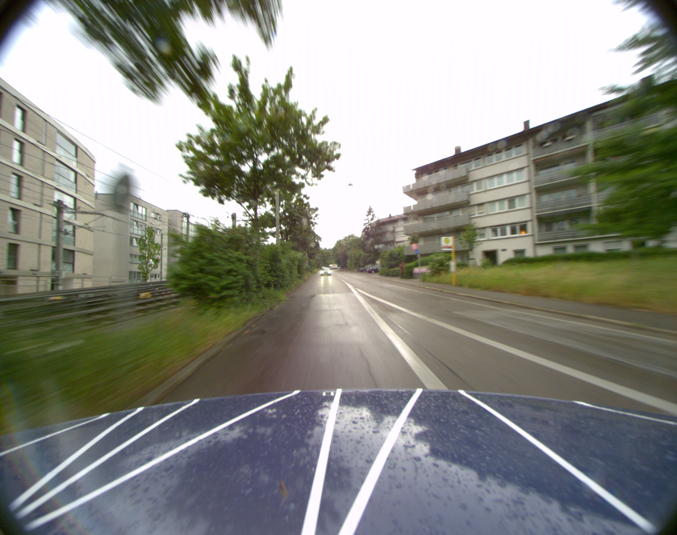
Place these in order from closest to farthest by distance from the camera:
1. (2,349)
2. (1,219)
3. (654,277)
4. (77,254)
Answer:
1. (2,349)
2. (654,277)
3. (1,219)
4. (77,254)

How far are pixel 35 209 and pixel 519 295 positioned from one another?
3575 centimetres

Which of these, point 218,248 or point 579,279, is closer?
point 218,248

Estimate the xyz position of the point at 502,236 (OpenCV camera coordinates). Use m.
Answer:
(17.67, -3.72, 25.88)

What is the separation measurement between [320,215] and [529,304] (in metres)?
16.6

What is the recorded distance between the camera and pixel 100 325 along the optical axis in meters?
3.37

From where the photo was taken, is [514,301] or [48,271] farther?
[48,271]

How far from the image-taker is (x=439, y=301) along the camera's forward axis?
28.3ft

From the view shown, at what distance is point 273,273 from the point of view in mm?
13370

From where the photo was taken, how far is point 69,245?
24.5 metres

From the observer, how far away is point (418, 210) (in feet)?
107

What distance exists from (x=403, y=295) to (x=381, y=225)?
2404 inches

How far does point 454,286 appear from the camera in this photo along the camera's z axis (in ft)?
42.9

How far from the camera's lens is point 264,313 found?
8.55m

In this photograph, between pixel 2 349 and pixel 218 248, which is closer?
pixel 2 349

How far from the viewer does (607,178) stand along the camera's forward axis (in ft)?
30.5

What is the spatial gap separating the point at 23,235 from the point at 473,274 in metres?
34.8

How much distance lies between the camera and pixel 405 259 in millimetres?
27158

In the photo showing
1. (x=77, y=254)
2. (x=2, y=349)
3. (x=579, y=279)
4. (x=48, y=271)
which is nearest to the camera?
(x=2, y=349)

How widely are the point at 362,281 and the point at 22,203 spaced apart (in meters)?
28.5

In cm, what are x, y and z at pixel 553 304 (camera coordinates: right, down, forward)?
(659, 107, 732)

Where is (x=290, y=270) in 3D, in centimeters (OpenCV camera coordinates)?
(-359, 0, 1721)

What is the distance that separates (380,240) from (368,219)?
7.78 metres
